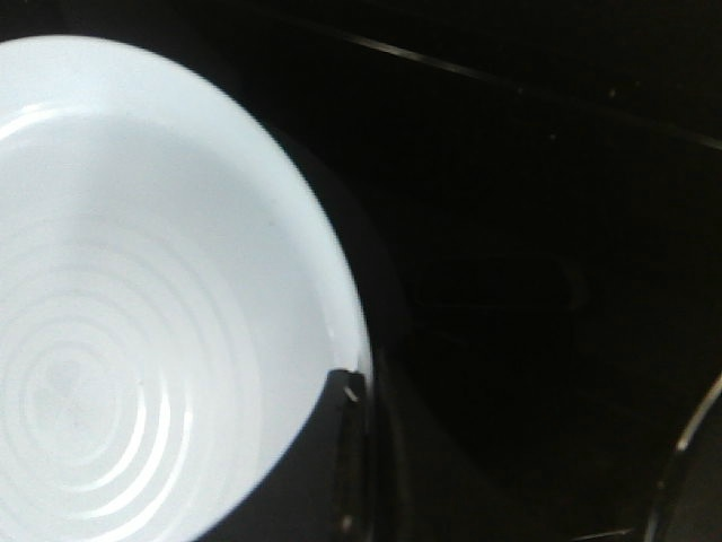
Let me know the depth of the spot at pixel (307, 426).
=> approximately 8.9 cm
How far away from the viewer does the plate @ (148, 294) sit?
=> approximately 13.8 cm
Tell me how far into the scene the spot at pixel (67, 158) sits, measured from the camera.
=> approximately 14.4 cm
How far away does the spot at pixel (599, 239) sit from the point where this was shot?
=> approximately 12.5 cm
the depth at the spot at pixel (693, 88)?
=> approximately 12.1 cm
What's the camera's distance to the spot at pixel (379, 314)?
=> approximately 13.6 cm
From this vantage point, how far off is the spot at pixel (210, 122)?
=> approximately 13.1 cm
How far is the spot at pixel (166, 457) from me, looking through this camera?
=> approximately 13.6 cm
